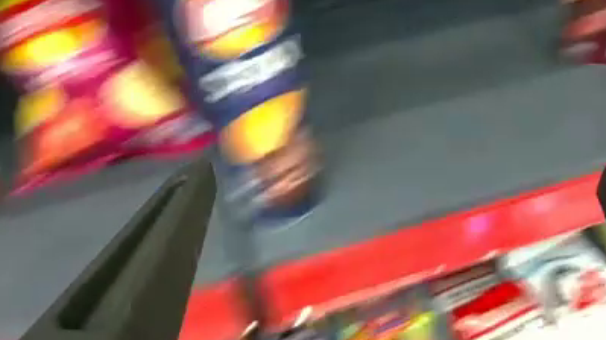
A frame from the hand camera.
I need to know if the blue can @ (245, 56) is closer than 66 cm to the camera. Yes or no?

Yes

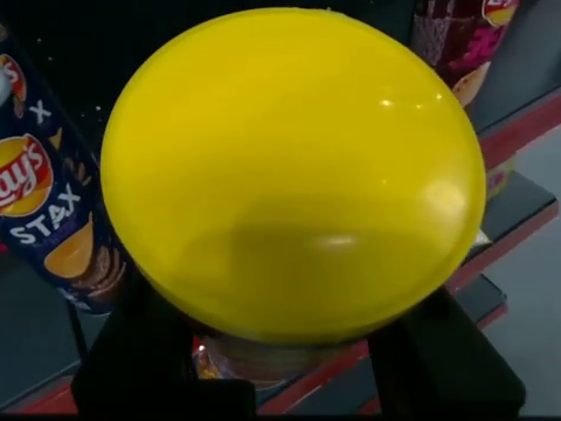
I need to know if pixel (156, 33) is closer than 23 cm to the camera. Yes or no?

No

